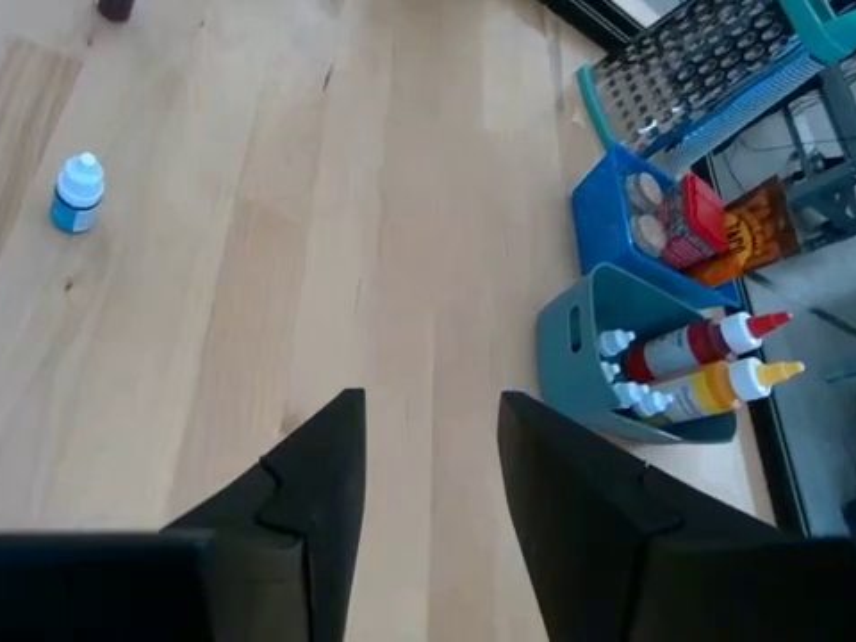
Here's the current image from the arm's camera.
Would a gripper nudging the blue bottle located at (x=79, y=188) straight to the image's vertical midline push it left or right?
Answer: right
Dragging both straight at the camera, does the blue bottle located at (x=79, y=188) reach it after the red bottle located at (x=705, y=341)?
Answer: no
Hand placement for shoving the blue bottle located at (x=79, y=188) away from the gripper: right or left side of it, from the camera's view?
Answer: right
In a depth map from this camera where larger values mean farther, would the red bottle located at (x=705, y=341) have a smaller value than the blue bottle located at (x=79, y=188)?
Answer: no
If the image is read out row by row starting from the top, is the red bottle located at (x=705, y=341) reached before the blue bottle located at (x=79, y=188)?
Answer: no
